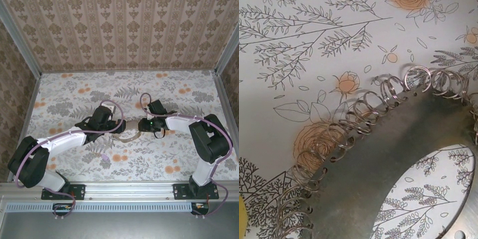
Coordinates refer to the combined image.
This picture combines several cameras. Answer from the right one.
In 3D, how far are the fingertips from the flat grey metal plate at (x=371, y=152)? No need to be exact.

About 4 inches

